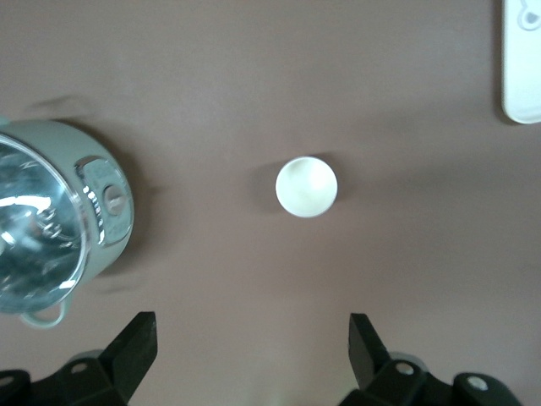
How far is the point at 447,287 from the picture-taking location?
1.736 feet

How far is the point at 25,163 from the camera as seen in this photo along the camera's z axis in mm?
458

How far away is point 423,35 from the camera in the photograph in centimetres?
43.2

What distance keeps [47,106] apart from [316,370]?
619 millimetres

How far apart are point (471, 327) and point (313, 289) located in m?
0.275

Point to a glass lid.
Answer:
(51, 220)

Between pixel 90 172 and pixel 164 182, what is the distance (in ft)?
0.378

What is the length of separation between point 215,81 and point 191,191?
0.167m

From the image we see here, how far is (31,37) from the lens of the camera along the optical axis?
0.462 metres

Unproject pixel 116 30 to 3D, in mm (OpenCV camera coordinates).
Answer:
(-219, -245, 453)

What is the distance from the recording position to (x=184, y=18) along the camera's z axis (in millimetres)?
443

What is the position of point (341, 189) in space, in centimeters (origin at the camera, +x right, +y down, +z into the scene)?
(10.3, -2.5, 49.6)

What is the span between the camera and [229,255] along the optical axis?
53.8cm

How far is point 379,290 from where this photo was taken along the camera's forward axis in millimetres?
538

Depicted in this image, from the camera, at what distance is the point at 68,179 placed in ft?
1.260

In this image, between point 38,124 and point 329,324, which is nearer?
point 38,124

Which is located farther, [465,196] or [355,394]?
[465,196]

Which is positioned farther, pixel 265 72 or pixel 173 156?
pixel 173 156
